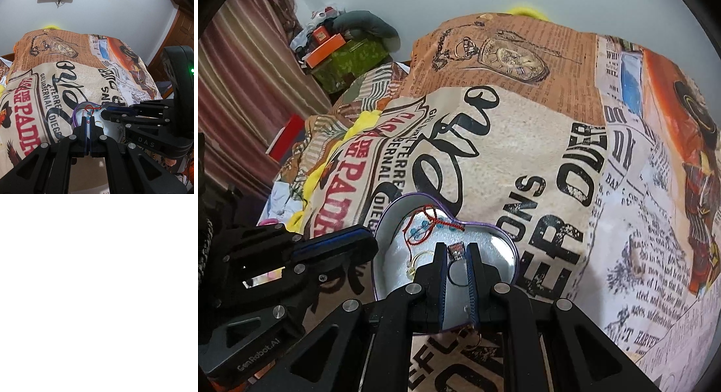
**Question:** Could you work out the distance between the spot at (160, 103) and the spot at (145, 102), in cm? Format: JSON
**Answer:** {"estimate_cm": 3.0}

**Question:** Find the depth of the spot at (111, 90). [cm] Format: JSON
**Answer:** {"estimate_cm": 23.5}

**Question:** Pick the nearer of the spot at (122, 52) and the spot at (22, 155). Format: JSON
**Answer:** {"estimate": "spot at (22, 155)"}

